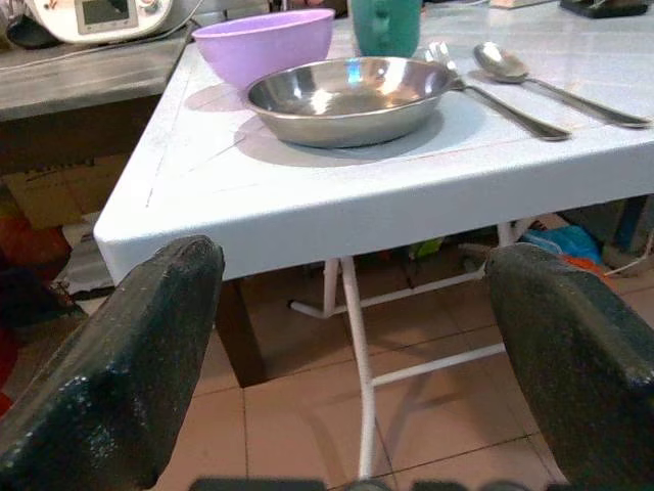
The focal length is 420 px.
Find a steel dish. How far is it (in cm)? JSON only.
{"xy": [347, 97], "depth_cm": 35.6}
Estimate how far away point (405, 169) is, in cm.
24.9
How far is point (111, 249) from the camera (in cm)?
22.0
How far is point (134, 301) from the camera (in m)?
0.068
